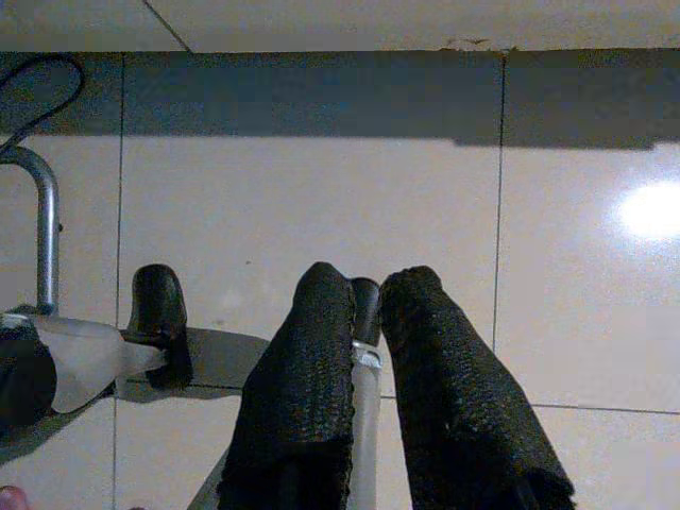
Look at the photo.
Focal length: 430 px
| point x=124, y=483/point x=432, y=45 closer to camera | Point x=432, y=45 |
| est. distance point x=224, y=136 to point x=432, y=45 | 32.3 cm |
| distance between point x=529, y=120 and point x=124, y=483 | 82.5 cm |
